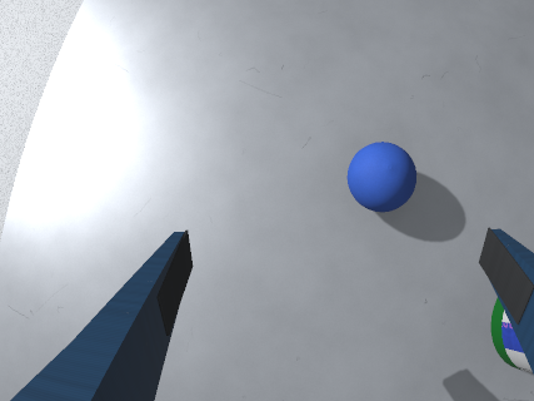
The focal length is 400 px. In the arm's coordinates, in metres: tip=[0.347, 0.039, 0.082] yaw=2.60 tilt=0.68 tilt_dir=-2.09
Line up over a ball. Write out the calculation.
Ball: pixel (382, 177)
Going straight down, the gripper lands at: (324, 263)
Error right in the image: about 0.029 m
Error up in the image: about 0.042 m
Image right, in the arm's axes = (cos(yaw), sin(yaw)) = (cos(2.60), sin(2.60)) = (-0.857, 0.516)
Image up, in the arm's axes = (-sin(yaw), cos(yaw)) = (-0.516, -0.857)
Move = error right * image right + error up * image up = 0.029 * (-0.857, 0.516) + 0.042 * (-0.516, -0.857) = (-0.047, -0.021) m
New position = tip + move = (0.347, 0.039) + (-0.047, -0.021) = (0.300, 0.018) m
Length of the move = sqrt((-0.047)^2 + (-0.021)^2) = 0.051 m
Lined up before the move (within 0.02 m)? 0.051 >= 0.02, so no
